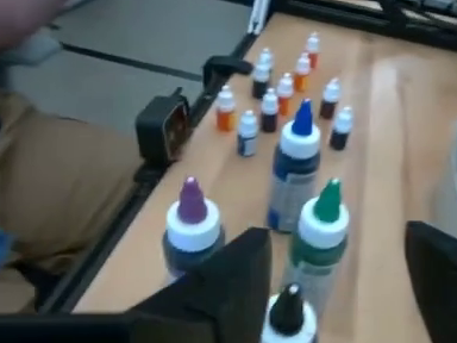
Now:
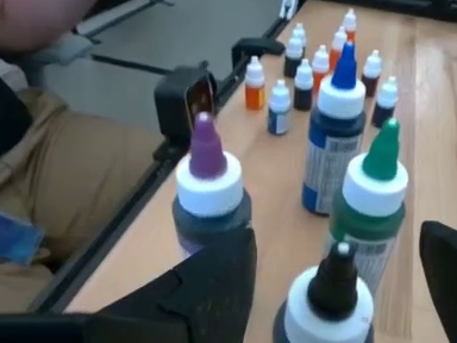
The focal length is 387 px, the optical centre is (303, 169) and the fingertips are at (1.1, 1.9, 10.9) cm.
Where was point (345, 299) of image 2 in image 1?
[294, 322]
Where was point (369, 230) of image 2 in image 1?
[318, 258]
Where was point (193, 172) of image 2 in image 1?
[180, 217]
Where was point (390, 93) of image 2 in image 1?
[346, 120]
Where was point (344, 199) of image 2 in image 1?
[299, 234]
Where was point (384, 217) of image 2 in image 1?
[329, 249]
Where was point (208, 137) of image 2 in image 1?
[194, 192]
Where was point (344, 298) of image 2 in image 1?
[293, 322]
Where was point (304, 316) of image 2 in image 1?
[265, 333]
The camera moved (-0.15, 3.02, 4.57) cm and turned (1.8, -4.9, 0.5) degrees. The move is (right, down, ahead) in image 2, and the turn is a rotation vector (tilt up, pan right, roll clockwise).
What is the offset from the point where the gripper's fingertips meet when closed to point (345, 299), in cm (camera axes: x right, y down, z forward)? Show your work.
Same point in image 1: (294, 322)
Lens distortion: small
Corrected for the turn = (294, 322) rotated by (-1.8, 4.9, -0.5) degrees = (329, 336)
Disparity in y = 336 − 299 = 37 px
Pixels from centre = 336 − 169 = 167 px
Depth = (focal length × move down − pixels from centre × move ahead) / disparity = (387 × 3.02 − 167 × 4.57) / 37 = (1168.74 − 763.19) / 37 = 405.55 / 37 = 11.0 cm
Right of the camera = (x − centre x) × depth / focal length = (345 − 303) × 11.0 / 387 = 1.2 cm
Down from the camera = (y − centre y) × depth / focal length = (299 − 169) × 11.0 / 387 = 3.7 cm
From the fingertips = (right, down, depth) − fingertips = (1.2, 3.7, 11.0) − (1.1, 1.9, 10.9) = (0.1, 1.8, 0.1) cm
Is that point where the fingertips would close? maybe
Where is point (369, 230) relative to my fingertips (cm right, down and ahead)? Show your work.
Same point in image 1: (318, 258)
Lens distortion: small
Corrected for the turn = (318, 258) rotated by (-1.8, 4.9, -0.5) degrees = (352, 271)
Disparity in y = 271 − 230 = 41 px
Pixels from centre = 271 − 169 = 102 px
Depth = (focal length × move down − pixels from centre × move ahead) / disparity = (387 × 3.02 − 102 × 4.57) / 41 = (1168.74 − 466.14) / 41 = 702.6 / 41 = 17.1 cm
Right of the camera = (x − centre x) × depth / focal length = (369 − 303) × 17.1 / 387 = 2.9 cm
Down from the camera = (y − centre y) × depth / focal length = (230 − 169) × 17.1 / 387 = 2.7 cm
From the fingertips = (right, down, depth) − fingertips = (2.9, 2.7, 17.1) − (1.1, 1.9, 10.9) = (1.8, 0.8, 6.2) cm
Is that point where the fingertips would close? no
